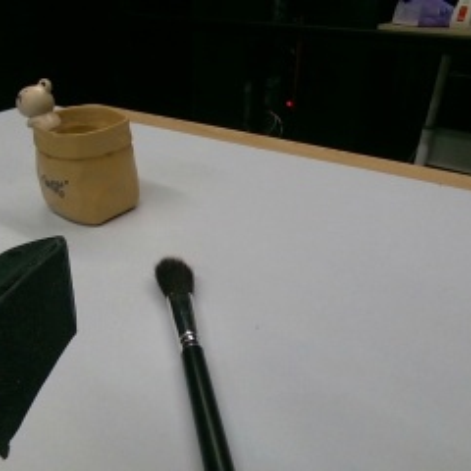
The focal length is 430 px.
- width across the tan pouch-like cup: 0.076m
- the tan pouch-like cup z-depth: 0.318m
